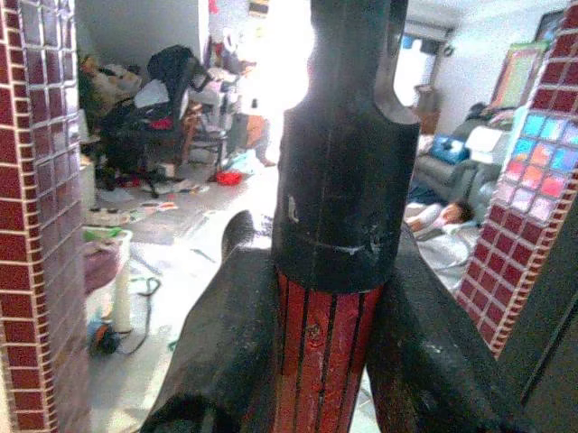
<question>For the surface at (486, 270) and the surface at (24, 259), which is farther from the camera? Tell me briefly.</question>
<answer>The more distant is the surface at (486, 270).</answer>
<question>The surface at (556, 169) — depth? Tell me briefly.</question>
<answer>It's roughly 69.5 centimetres from the lens.</answer>
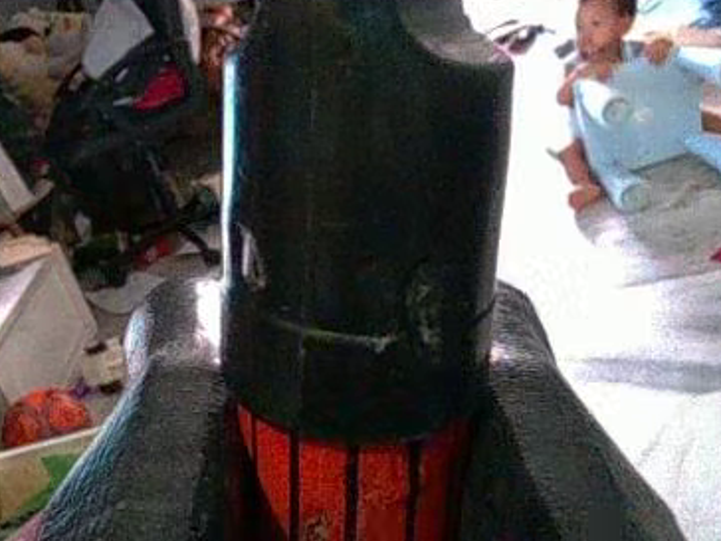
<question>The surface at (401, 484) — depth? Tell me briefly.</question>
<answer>It's roughly 6.8 centimetres from the lens.</answer>
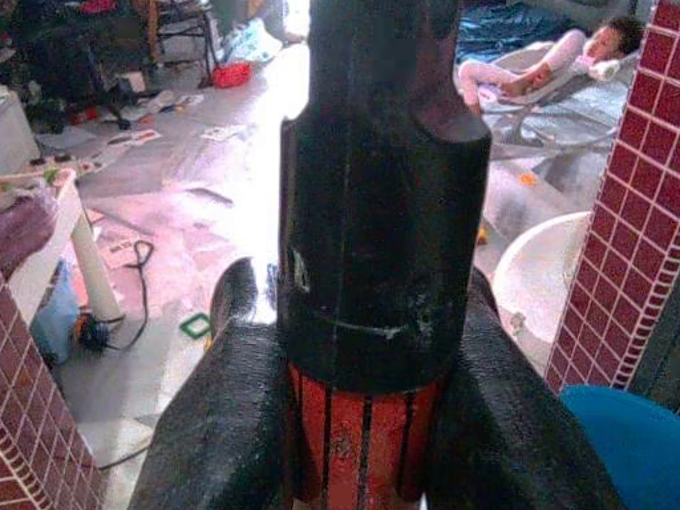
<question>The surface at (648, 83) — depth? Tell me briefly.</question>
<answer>It's roughly 72.1 centimetres from the lens.</answer>
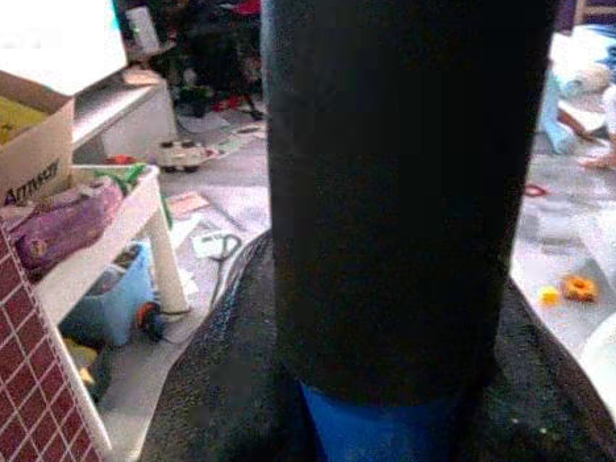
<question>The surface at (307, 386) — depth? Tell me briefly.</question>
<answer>It's roughly 6.2 centimetres from the lens.</answer>
